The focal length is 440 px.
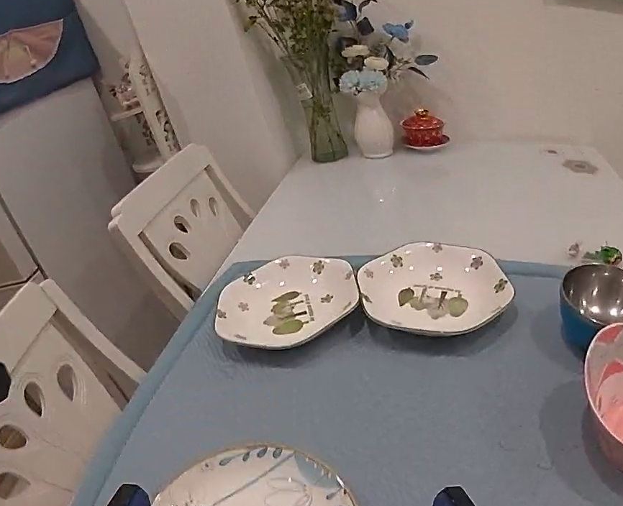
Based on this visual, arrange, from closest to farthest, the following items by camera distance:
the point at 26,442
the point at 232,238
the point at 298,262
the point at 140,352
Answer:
the point at 26,442, the point at 298,262, the point at 232,238, the point at 140,352

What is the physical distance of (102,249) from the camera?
1.150 meters

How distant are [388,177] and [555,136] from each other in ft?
1.531

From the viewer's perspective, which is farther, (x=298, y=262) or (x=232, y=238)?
(x=232, y=238)

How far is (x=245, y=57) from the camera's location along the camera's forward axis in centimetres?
89.6

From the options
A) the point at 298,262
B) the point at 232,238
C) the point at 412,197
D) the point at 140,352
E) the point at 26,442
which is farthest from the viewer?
the point at 140,352

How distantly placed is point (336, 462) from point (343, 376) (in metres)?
0.105

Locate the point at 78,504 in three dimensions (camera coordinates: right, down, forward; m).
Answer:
(-0.244, 0.247, 0.358)

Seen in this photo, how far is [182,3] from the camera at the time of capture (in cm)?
83.0

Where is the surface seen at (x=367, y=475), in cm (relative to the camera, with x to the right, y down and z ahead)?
(5.0, 18.6, 34.0)

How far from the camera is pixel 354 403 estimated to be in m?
0.411

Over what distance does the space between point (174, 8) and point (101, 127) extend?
1.527ft

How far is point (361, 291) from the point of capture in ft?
1.700

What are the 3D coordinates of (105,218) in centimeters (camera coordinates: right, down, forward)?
(-57.2, -12.5, 116.5)

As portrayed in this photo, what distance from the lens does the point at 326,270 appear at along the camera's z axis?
1.956 feet

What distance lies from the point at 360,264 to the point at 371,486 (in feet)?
1.099

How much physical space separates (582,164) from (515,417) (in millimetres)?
722

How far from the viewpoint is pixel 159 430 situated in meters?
0.433

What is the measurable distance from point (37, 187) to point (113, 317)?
1.445ft

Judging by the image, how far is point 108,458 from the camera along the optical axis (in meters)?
0.407

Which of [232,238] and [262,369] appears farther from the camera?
[232,238]

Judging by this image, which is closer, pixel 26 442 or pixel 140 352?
pixel 26 442

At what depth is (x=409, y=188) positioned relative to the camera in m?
0.832
